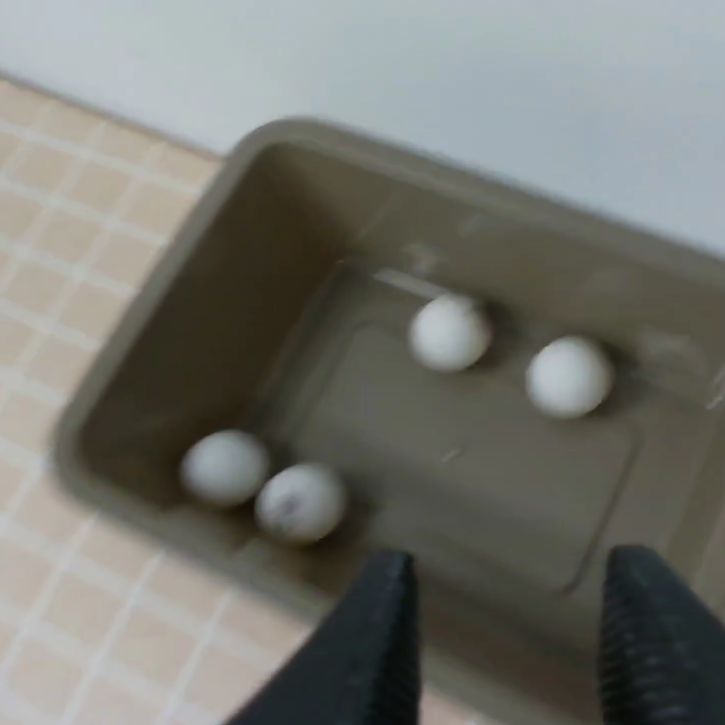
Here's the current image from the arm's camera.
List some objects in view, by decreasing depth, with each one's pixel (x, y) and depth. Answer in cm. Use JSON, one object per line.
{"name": "white ball", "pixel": [451, 332], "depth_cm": 46.2}
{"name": "white ball", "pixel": [226, 468], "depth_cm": 45.5}
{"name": "white ball", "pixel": [304, 502], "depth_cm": 44.3}
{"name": "white ball", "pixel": [570, 377], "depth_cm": 44.3}

